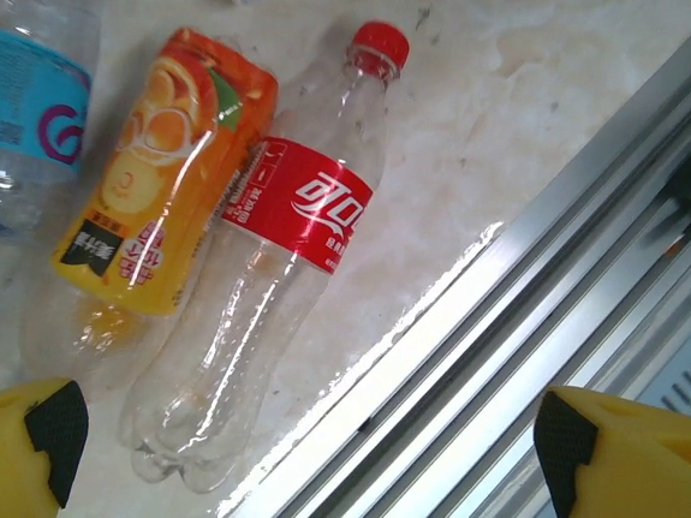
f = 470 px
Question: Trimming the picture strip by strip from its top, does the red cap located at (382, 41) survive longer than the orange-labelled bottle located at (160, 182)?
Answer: no

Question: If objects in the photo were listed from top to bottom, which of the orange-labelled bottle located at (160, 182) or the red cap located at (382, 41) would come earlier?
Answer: the red cap

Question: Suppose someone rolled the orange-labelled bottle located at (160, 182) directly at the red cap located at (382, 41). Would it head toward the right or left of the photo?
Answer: right

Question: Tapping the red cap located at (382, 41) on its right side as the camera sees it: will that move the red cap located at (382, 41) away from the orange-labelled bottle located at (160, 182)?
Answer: no

